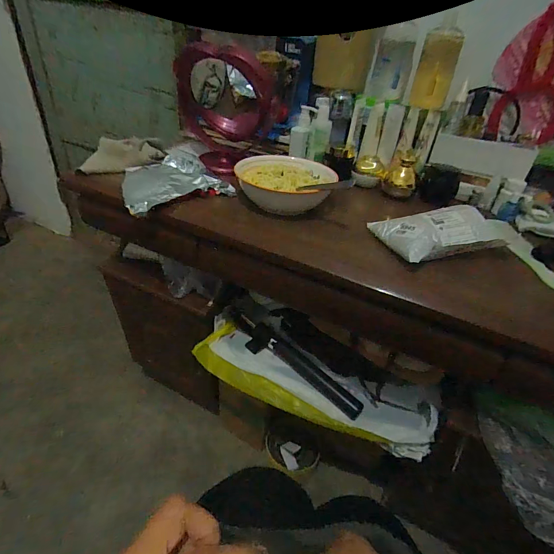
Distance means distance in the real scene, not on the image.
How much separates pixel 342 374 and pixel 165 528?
51.2cm

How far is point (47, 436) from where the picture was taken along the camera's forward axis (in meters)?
0.914

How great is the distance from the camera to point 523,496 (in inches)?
17.43

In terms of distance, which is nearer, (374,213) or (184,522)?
(184,522)

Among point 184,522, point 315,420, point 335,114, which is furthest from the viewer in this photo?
point 335,114

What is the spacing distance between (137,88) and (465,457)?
4.598 feet

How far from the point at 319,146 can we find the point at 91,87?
3.196 feet

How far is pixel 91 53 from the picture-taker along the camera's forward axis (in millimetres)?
1130

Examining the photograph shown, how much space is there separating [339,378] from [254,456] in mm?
385

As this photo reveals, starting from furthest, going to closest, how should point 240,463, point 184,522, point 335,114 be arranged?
point 240,463, point 335,114, point 184,522

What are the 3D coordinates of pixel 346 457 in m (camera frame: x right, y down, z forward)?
(0.184, 0.481, 0.896)

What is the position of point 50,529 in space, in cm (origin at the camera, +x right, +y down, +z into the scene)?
(-52.9, 59.1, 78.9)

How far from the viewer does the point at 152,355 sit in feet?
3.050

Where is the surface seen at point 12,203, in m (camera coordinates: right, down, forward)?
(-1.403, -0.388, 1.792)

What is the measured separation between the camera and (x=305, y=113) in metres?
0.717

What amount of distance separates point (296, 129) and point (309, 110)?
0.047 meters

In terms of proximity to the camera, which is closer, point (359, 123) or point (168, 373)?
point (359, 123)

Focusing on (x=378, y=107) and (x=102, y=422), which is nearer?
(x=378, y=107)

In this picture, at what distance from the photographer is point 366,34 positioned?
2.271 ft

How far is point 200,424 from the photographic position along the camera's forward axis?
934 millimetres

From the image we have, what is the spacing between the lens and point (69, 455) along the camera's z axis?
0.891 metres

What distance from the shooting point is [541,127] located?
0.681m

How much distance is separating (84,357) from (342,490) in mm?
873
